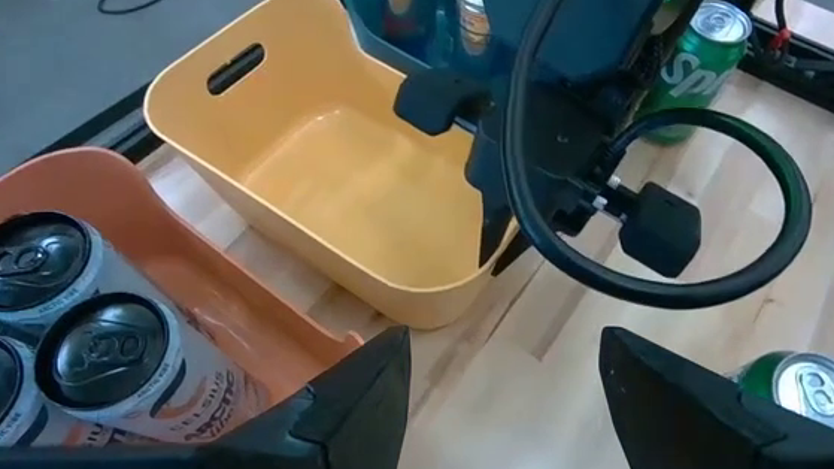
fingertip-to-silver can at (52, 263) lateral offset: Left 20.8 centimetres
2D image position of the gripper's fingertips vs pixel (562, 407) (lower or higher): Higher
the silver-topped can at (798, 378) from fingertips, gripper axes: Right 17.3 centimetres / down 9.4 centimetres / forward 12.8 centimetres
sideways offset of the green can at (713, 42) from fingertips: Right 19.2 centimetres
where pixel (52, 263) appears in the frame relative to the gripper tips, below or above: Above
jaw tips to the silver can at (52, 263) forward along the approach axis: 11.8 centimetres
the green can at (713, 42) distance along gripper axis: 33.0 centimetres
